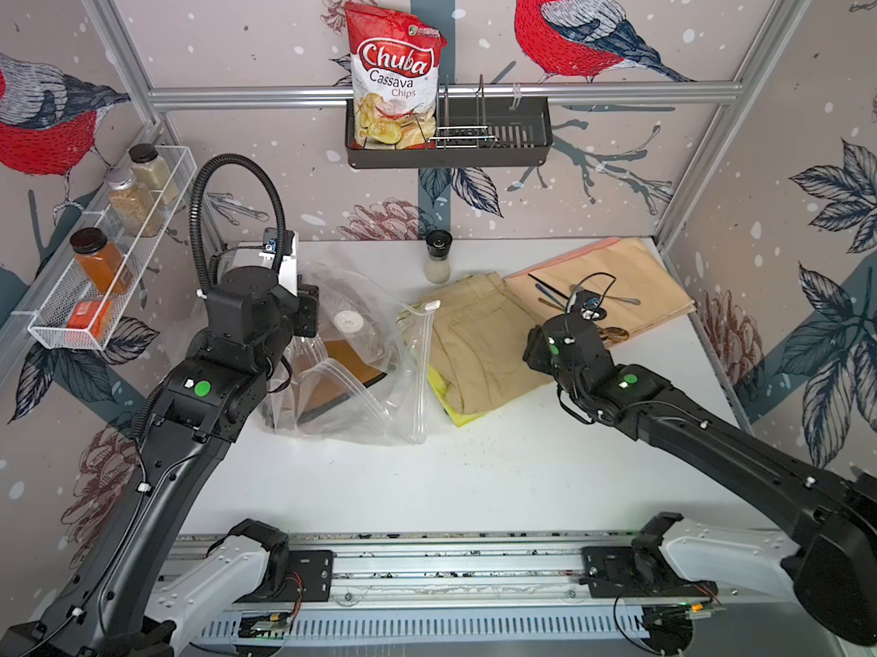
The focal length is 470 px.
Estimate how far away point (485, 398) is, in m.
0.862
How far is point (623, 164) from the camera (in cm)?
114.3
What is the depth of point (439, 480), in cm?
86.0
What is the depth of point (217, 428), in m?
0.435
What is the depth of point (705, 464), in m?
0.501
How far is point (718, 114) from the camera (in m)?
0.999
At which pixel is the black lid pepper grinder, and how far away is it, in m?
(438, 240), 1.078 m
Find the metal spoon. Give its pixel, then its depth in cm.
(631, 300), 112.0 cm
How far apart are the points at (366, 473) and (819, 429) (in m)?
0.793
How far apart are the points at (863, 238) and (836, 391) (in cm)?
25.3
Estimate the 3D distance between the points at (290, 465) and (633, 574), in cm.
60.3
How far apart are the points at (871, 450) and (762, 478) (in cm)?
43.5
